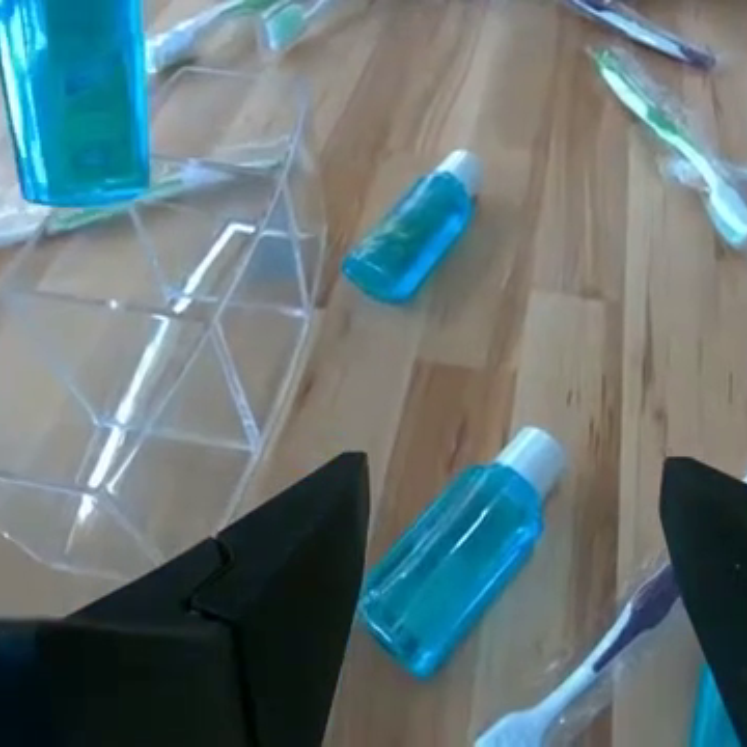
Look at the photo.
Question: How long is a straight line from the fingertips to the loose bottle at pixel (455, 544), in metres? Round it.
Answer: Around 0.13 m to the loose bottle at pixel (455, 544).

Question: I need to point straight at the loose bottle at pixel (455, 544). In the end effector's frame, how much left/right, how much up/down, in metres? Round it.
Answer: Aligning the claw with the loose bottle at pixel (455, 544) in gripper coordinates takes 0.01 m left and 0.08 m down.

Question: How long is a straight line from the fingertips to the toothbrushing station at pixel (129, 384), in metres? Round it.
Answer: Around 0.23 m to the toothbrushing station at pixel (129, 384).

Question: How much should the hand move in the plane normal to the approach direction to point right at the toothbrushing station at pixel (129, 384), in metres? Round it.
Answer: The in-plane displacement from the gripper axis to the toothbrushing station at pixel (129, 384) amounts to 0.15 m left and 0.04 m down.

